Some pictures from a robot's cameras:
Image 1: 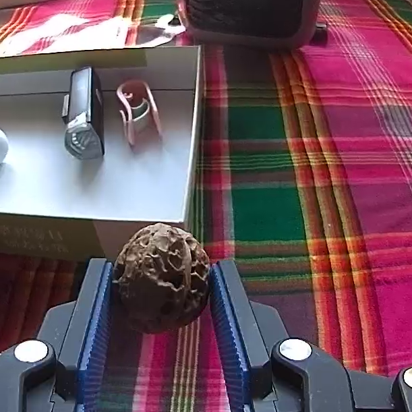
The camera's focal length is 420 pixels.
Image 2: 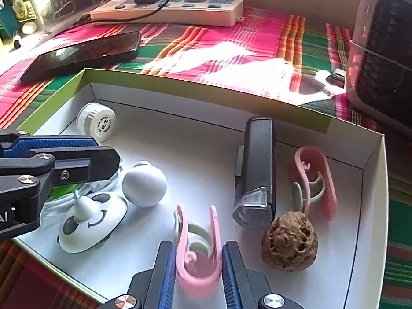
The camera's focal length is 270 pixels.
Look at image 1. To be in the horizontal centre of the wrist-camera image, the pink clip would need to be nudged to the right.
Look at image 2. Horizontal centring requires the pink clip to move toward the left.
